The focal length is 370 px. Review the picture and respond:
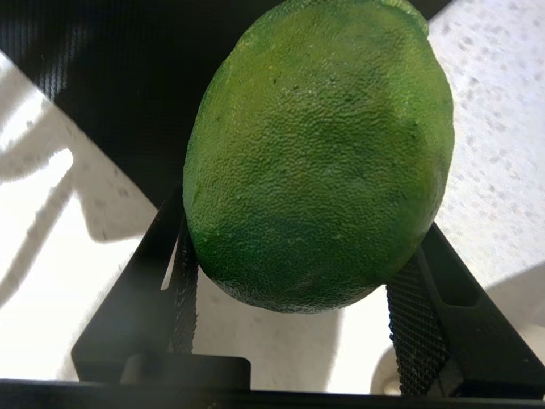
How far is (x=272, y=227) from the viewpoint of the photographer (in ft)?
0.245

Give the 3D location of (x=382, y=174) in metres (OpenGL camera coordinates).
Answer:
(0.021, 0.006, -0.070)

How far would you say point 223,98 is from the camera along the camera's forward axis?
0.246ft

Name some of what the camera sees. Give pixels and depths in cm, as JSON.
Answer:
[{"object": "lime", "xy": [318, 153], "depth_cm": 6.9}]

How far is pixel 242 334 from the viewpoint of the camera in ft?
0.526

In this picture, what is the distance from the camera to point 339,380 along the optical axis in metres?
0.211

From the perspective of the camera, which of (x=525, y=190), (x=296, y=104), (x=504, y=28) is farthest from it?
(x=525, y=190)

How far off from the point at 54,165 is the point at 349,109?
3.37 inches

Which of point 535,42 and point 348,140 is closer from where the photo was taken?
point 348,140

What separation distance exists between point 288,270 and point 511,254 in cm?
20.0

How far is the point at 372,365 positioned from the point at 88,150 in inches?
7.76

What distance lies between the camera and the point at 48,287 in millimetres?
110

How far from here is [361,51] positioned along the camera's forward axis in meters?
0.066

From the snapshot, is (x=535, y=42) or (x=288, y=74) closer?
(x=288, y=74)

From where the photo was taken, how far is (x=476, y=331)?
75mm

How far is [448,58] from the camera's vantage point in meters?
0.135

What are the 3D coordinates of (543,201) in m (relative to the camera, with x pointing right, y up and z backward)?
(0.152, 0.002, -0.209)
